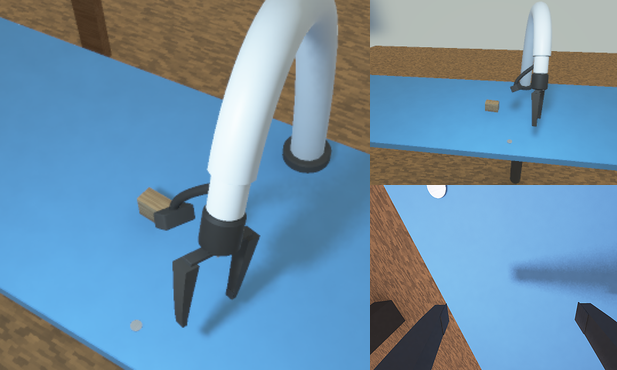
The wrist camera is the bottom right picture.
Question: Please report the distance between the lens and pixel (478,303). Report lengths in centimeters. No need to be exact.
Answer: 22 cm

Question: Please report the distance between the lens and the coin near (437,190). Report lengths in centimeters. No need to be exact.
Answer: 16 cm

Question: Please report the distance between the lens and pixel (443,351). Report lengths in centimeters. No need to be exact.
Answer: 199 cm

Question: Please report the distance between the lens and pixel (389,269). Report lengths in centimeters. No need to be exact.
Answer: 162 cm

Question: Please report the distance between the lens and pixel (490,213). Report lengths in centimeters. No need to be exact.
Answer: 16 cm

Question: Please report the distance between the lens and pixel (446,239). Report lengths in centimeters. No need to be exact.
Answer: 19 cm

